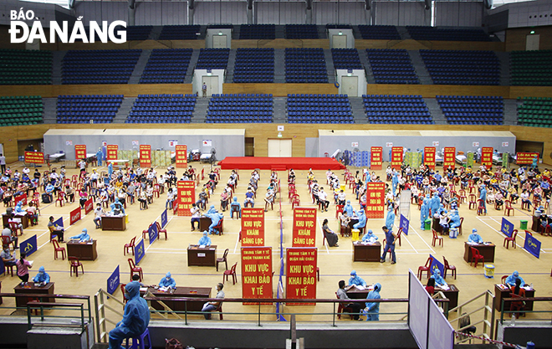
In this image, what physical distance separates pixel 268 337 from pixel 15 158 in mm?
38861

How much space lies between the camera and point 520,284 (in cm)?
1365

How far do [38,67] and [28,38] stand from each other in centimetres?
432

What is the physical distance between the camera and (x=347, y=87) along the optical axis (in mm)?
51219

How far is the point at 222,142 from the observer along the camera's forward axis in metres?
42.1

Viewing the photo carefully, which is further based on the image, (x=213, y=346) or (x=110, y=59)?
(x=110, y=59)

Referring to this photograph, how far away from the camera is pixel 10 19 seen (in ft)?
155

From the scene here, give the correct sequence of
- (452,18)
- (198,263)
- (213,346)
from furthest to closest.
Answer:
(452,18), (198,263), (213,346)

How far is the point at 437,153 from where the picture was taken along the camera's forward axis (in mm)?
41125

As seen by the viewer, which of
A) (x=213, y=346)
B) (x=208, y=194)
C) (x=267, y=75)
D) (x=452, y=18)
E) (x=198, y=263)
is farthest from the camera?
(x=452, y=18)

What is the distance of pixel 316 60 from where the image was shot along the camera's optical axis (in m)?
52.4

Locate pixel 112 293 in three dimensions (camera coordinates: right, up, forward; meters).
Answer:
(-5.43, -3.94, 14.62)

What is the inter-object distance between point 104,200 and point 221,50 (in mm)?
33092

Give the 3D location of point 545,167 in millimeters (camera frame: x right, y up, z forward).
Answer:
(23752, 589, 38812)

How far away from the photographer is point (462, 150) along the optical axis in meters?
41.9

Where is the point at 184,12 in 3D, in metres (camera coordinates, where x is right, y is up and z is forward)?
(-12.24, 21.69, 58.91)

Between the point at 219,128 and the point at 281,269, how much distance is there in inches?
1207

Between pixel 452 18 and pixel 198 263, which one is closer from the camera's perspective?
pixel 198 263

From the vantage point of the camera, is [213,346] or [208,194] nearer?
[213,346]

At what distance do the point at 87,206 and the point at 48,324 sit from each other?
15484mm

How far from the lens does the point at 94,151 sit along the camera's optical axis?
4212 centimetres

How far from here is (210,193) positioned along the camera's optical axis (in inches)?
1141

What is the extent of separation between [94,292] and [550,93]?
4866 centimetres
